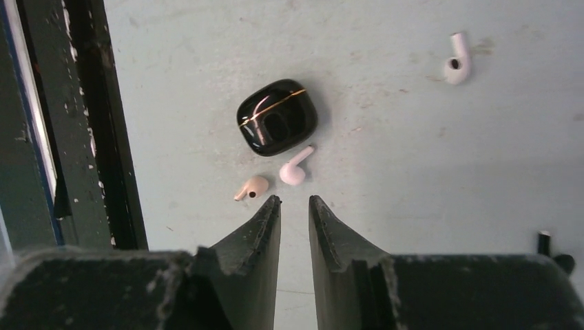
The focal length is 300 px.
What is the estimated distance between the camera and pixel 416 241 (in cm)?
21.3

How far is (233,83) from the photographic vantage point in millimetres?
219

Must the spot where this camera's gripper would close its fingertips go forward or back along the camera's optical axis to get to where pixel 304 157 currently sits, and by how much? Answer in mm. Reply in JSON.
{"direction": "forward", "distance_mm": 62}

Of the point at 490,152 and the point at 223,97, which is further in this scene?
the point at 223,97

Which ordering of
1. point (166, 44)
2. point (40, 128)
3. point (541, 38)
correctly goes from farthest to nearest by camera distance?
point (40, 128)
point (166, 44)
point (541, 38)

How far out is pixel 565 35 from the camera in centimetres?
17.2

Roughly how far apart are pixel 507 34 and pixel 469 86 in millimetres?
35

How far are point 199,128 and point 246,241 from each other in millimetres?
163

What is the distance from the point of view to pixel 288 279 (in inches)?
9.48

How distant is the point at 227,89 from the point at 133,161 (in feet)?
0.346

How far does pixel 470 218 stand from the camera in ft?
0.663

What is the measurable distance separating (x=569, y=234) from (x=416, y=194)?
9.9cm

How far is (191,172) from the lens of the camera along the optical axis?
240mm

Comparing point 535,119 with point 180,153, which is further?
point 180,153

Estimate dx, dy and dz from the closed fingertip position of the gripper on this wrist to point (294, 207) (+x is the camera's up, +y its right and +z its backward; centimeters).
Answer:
(-1.4, 0.1, -7.8)

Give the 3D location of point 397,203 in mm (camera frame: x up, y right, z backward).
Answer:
(-27, 73, -211)

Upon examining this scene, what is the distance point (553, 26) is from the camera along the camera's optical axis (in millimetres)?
172

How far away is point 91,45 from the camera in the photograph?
245 mm

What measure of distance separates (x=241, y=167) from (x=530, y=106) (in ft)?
0.648

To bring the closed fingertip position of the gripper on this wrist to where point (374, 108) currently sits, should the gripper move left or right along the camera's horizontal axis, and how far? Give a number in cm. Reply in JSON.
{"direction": "right", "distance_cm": 5.5}

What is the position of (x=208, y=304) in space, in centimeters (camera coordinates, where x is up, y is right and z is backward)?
(-2.4, -1.5, -5.1)

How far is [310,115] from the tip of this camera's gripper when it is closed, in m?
0.069

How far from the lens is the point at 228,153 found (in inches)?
9.06

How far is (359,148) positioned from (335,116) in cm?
2.8

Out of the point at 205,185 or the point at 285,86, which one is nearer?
the point at 285,86

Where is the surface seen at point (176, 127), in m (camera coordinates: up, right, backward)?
(0.030, -0.094, -0.236)

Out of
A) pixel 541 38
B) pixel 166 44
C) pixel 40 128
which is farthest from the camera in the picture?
pixel 40 128
